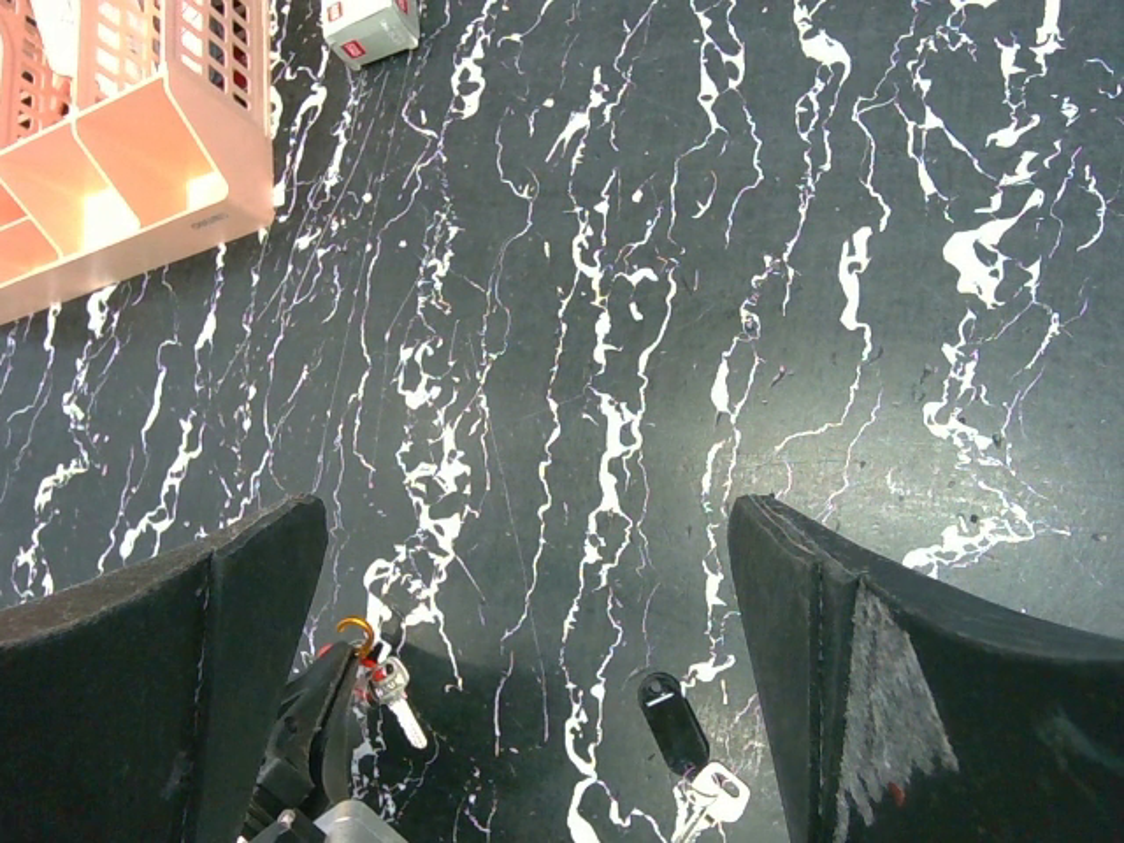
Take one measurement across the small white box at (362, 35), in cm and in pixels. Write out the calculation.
Physical size ≈ 6.2 cm
Endpoints: (324, 35), (418, 35)
Size in the image = 418 − 324 = 94 px
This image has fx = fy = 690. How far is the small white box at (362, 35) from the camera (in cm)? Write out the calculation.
Distance from the camera = focal length × physical size ÷ size in the image = 690 × 6.2 ÷ 94 = 45.5 cm
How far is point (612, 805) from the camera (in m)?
0.339
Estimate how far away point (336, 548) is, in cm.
42.2
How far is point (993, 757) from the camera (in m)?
0.063
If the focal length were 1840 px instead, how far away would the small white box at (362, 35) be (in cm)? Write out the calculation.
Distance from the camera = focal length × physical size ÷ size in the image = 1840 × 6.2 ÷ 94 = 121.4 cm
